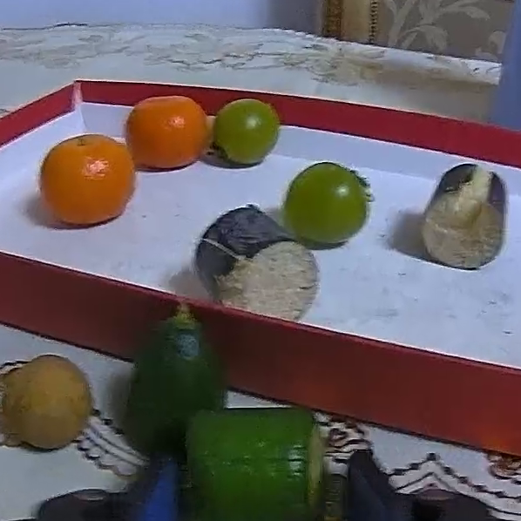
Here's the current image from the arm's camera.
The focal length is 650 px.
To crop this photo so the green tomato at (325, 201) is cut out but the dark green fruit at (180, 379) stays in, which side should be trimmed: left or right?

Right

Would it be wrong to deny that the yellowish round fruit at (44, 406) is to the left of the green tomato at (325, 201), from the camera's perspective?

Yes

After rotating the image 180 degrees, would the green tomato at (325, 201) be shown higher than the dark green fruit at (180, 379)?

No

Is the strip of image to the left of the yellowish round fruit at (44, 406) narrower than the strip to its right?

Yes

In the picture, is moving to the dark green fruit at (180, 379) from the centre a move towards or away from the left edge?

Towards

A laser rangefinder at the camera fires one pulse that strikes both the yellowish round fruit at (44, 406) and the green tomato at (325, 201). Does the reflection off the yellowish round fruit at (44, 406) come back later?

No

